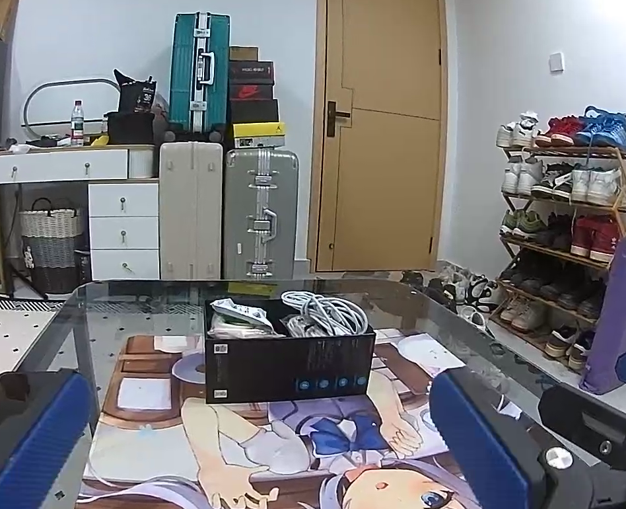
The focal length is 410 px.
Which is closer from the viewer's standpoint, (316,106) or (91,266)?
(91,266)

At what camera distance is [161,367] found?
0.438m

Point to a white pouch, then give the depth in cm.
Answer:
(241, 316), 41.7 cm

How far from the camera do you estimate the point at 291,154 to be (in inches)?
73.48

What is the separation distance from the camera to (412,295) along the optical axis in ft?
2.729

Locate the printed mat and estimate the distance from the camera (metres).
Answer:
[264, 508], 0.253 metres

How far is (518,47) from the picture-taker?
1.877 m

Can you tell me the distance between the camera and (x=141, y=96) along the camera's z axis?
65.39 inches

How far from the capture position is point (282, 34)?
215.4 centimetres

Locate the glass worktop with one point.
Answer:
(105,316)

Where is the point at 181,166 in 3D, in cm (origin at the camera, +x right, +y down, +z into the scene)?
(-58.5, -39.7, 173.4)

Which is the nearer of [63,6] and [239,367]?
[239,367]

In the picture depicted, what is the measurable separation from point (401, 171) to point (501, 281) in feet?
3.421

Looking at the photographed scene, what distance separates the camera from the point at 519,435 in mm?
77

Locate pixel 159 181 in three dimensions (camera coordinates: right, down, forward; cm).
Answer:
(-69.0, -33.4, 172.7)

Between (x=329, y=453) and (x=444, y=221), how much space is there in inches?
101.80

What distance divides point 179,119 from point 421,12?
181.4 cm

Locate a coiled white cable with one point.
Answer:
(327,310)

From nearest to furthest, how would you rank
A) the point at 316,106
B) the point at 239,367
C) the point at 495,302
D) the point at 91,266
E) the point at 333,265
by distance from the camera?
the point at 239,367 < the point at 91,266 < the point at 495,302 < the point at 316,106 < the point at 333,265

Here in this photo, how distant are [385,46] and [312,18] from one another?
19.59 inches

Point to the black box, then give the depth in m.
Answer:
[290, 366], 0.395 m

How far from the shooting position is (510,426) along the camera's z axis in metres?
0.081
